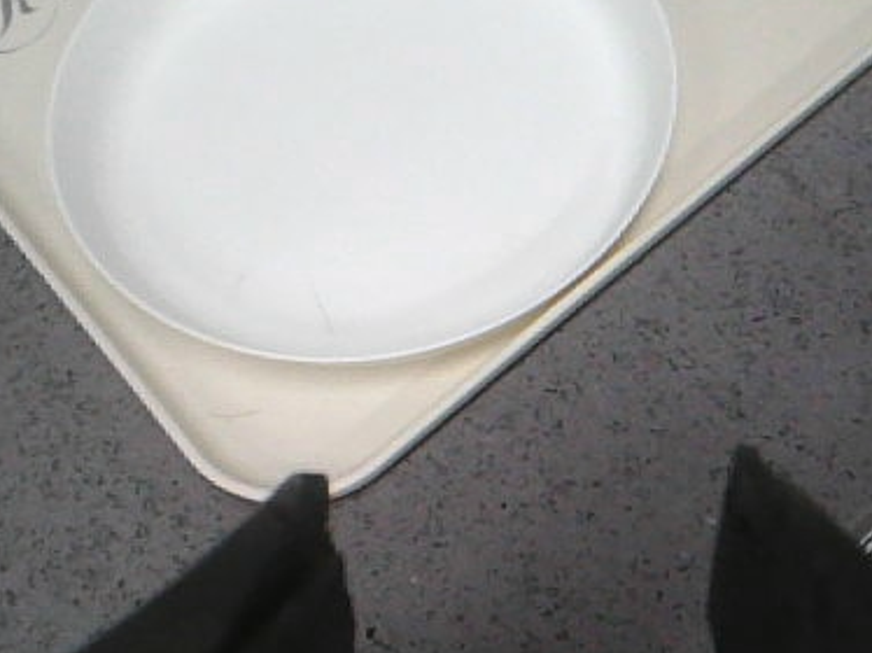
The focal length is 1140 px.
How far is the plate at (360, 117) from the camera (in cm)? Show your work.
Actual span: about 18.3 cm
Opposite edges: (50, 110), (672, 110)
Span in the image = 672 - 50 = 622 px
Depth = focal length * actual span / span in the image = 1140 * 18.3 / 622 = 33.5 cm
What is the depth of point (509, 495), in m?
0.296
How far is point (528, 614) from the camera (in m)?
0.281
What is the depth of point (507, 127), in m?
0.346
